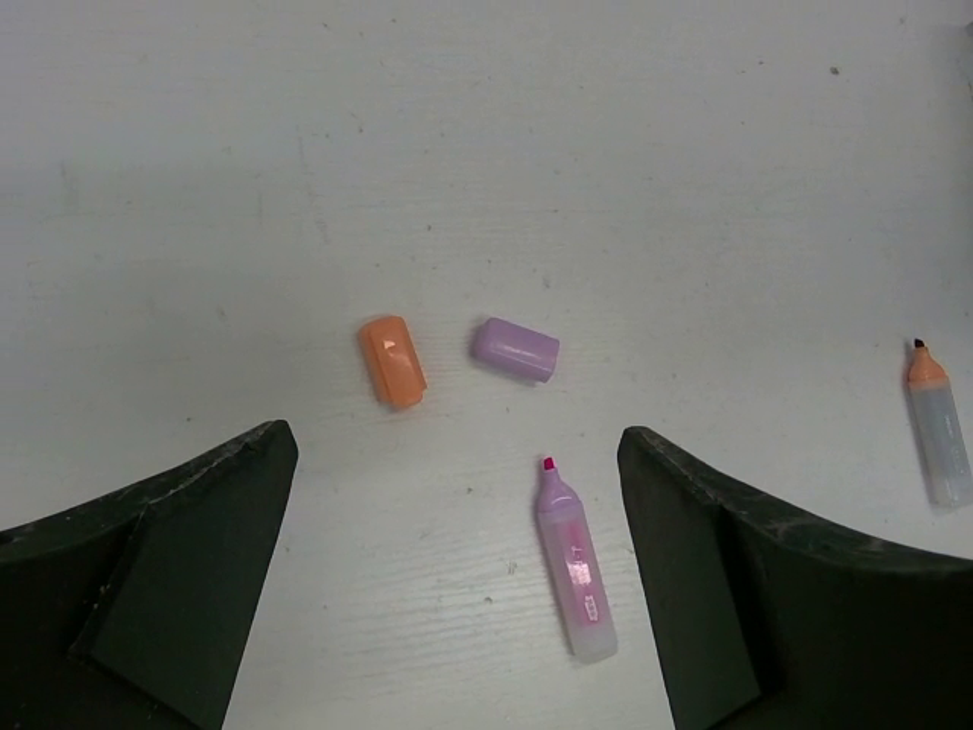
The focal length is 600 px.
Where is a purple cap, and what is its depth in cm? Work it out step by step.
Location: (514, 349)
Edge pixels: (472, 336), (555, 365)
Size in the image = √((555 − 472)² + (365 − 336)²) = 88 px
Actual size ≈ 4.5 cm
Depth = focal length × actual size / size in the image = 600 × 4.5 / 88 = 30.7 cm
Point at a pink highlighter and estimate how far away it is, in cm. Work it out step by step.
Location: (573, 557)
Edge pixels: (544, 458), (597, 660)
Size in the image = √((597 − 544)² + (660 − 458)²) = 209 px
Actual size ≈ 10.5 cm
Depth = focal length × actual size / size in the image = 600 × 10.5 / 209 = 30.1 cm
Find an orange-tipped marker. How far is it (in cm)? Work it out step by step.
Location: (938, 441)
Edge pixels: (916, 338), (955, 509)
Size in the image = √((955 − 916)² + (509 − 338)²) = 175 px
Actual size ≈ 10.6 cm
Depth = focal length × actual size / size in the image = 600 × 10.6 / 175 = 36.3 cm
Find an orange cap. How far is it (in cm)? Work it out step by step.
Location: (393, 359)
Edge pixels: (377, 317), (407, 408)
Size in the image = √((407 − 377)² + (408 − 317)²) = 96 px
Actual size ≈ 4.7 cm
Depth = focal length × actual size / size in the image = 600 × 4.7 / 96 = 29.4 cm
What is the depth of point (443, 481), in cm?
30.1
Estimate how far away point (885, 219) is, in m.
0.381
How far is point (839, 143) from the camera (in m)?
0.380
